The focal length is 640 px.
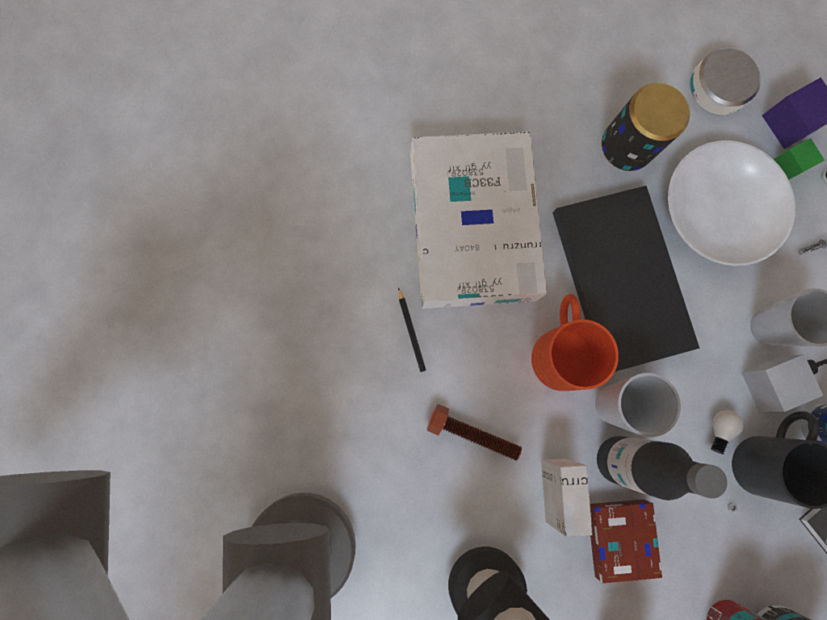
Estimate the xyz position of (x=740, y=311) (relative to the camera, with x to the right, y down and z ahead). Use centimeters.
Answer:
(43.4, 0.2, 85.3)

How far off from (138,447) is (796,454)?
0.815 m

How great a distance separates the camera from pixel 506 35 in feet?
2.938

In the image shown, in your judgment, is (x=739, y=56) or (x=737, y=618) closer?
(x=737, y=618)

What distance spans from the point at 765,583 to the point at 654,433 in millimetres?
281

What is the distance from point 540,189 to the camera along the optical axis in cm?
86.5

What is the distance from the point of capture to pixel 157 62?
0.866m

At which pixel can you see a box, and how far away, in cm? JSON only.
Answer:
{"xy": [626, 275], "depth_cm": 83.0}

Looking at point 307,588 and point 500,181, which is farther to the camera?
point 500,181

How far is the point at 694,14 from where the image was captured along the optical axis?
2.997 ft

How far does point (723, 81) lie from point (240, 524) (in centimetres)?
84.8

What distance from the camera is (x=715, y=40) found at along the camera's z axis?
909 millimetres

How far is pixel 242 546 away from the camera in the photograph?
1.825 ft

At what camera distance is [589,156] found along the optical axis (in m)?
0.875

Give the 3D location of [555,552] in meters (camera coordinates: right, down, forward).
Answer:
(0.176, 0.301, 0.797)

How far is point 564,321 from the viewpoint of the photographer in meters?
0.813

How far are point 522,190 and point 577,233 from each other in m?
0.099

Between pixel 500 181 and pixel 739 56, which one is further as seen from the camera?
pixel 739 56

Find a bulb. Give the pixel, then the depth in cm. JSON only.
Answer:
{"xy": [725, 429], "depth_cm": 79.9}
